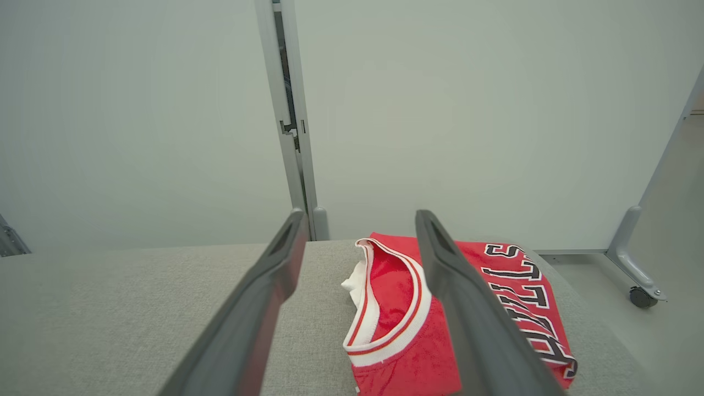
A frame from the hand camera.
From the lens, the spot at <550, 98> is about 67 cm away.
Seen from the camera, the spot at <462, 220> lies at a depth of 83 cm.
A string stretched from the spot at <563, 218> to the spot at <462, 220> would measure 31 cm.
